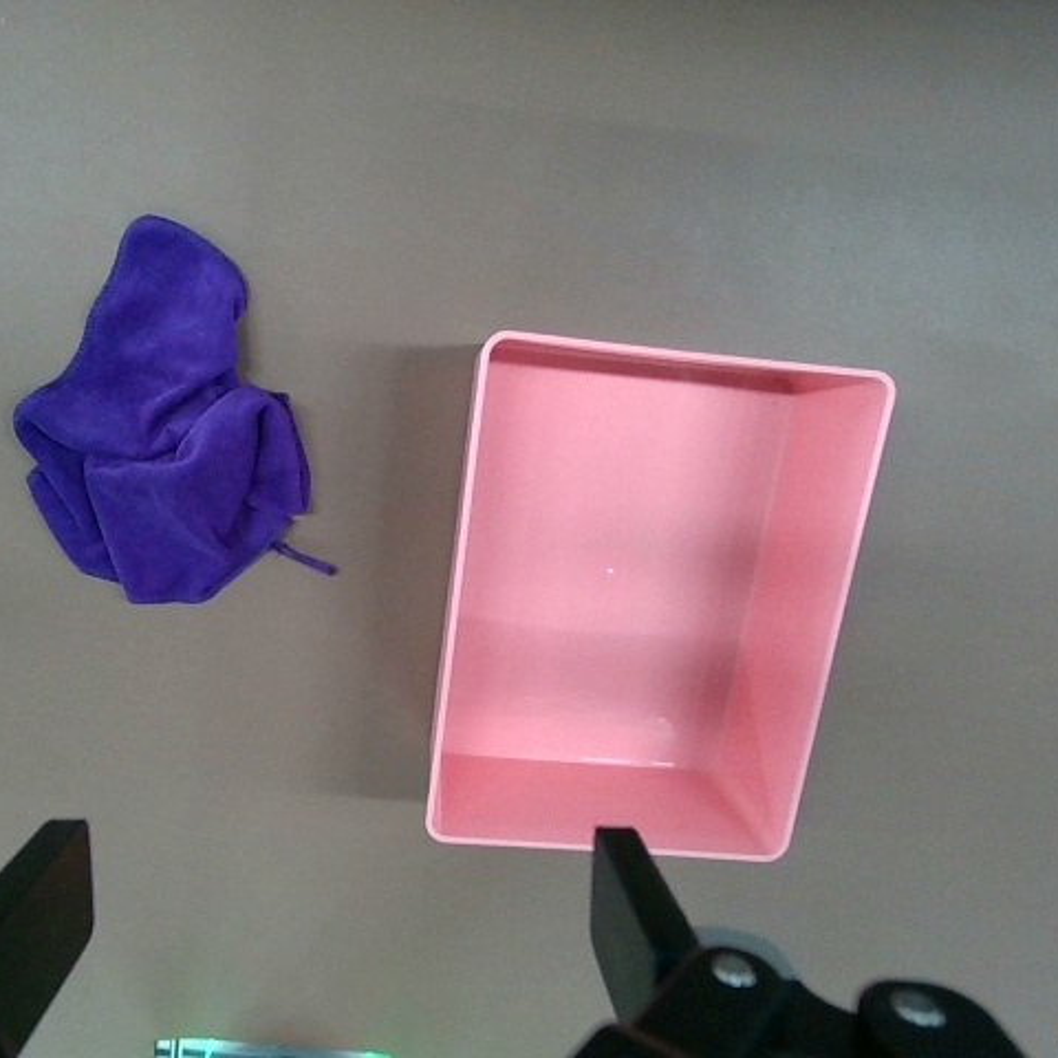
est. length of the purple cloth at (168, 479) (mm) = 213
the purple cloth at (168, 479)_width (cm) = 14.5
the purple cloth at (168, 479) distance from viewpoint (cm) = 54.0
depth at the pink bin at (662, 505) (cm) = 59.7
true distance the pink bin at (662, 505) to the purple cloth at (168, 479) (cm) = 33.5
